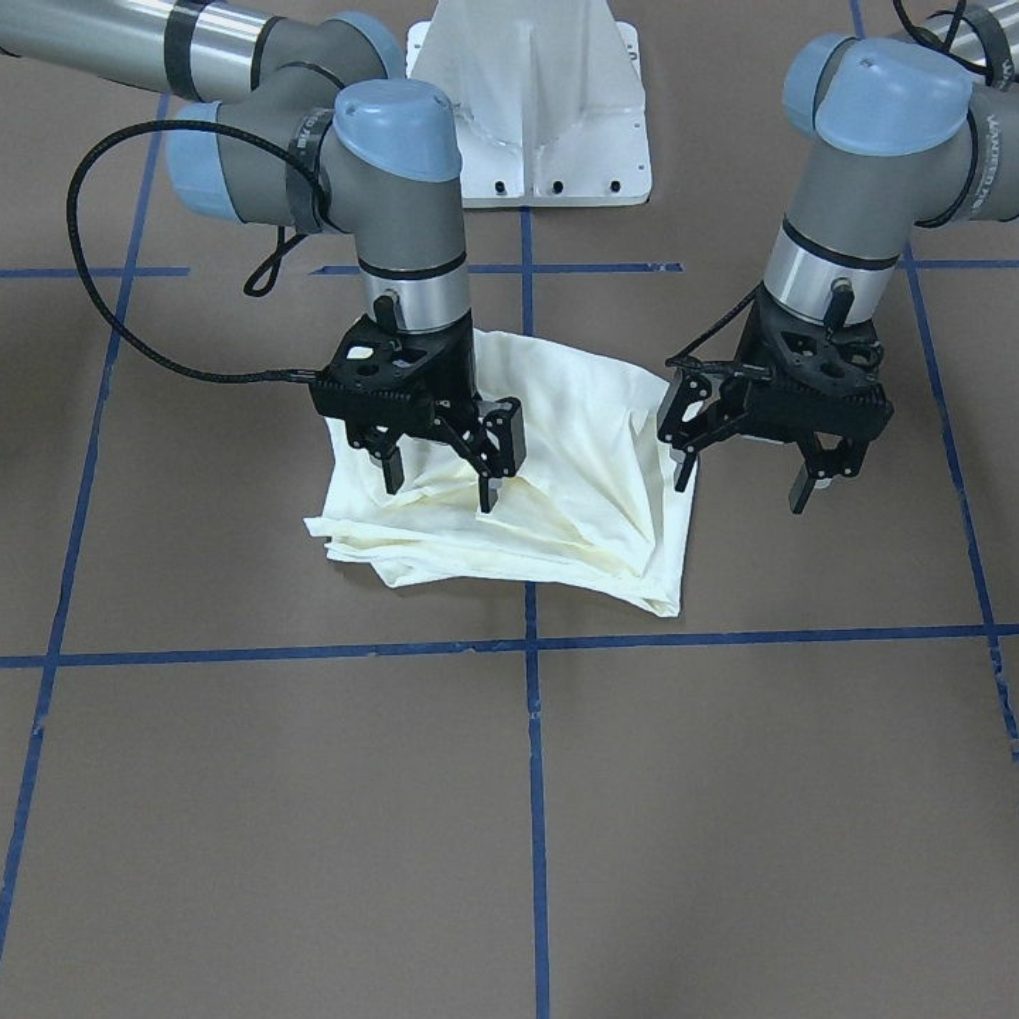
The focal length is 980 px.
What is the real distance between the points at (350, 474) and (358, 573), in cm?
9.6
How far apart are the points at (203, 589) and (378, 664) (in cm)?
17.0
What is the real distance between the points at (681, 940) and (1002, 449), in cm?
54.0
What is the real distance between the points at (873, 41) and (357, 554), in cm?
54.6
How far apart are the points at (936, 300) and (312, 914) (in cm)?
81.8
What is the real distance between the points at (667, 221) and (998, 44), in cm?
39.8
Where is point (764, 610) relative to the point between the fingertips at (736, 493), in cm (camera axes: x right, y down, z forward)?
4.0, 10.0, 10.9
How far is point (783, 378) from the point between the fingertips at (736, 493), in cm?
18.4
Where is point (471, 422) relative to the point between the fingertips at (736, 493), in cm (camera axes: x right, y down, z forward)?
-20.3, -5.5, 1.1
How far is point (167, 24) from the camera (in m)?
0.72
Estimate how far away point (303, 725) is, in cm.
79.8
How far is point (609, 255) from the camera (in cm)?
101.1
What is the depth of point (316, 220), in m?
0.65
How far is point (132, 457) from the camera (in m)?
0.89
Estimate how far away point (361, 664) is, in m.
0.82
